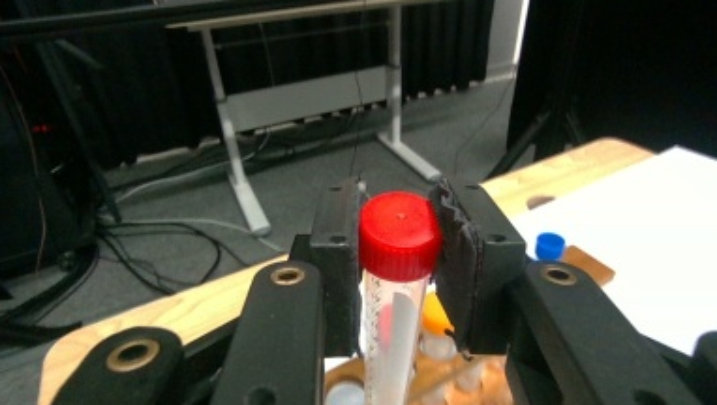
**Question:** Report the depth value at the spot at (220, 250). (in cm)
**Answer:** Close to 141.3 cm.

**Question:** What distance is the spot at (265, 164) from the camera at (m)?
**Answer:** I'd estimate 1.918 m.

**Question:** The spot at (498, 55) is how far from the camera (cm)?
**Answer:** Maybe 267.3 cm.

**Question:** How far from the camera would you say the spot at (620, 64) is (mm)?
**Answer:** Maybe 1240 mm.

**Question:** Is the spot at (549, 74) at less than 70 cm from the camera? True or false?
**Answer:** false

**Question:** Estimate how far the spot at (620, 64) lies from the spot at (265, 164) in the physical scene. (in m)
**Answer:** That's roughly 1.437 m.

